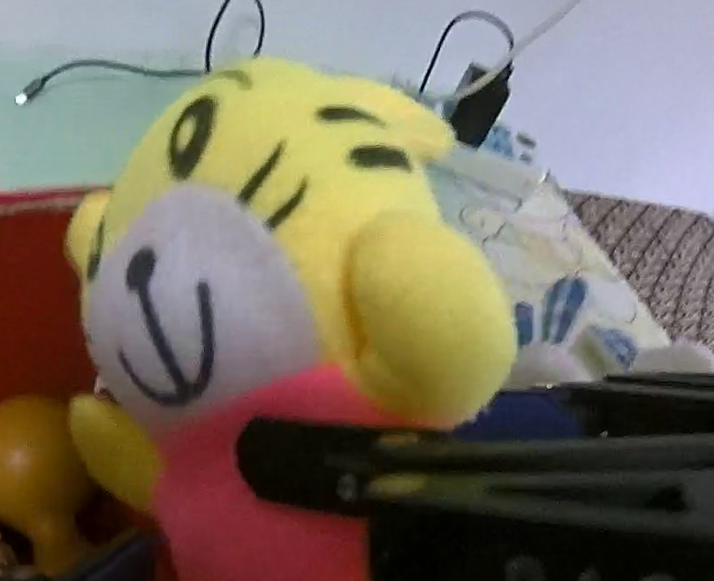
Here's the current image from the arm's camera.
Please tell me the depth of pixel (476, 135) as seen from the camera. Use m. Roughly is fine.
0.58

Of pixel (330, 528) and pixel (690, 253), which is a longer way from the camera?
pixel (690, 253)

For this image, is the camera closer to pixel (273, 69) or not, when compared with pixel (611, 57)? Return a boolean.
true

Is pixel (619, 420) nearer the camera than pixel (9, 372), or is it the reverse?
pixel (619, 420)

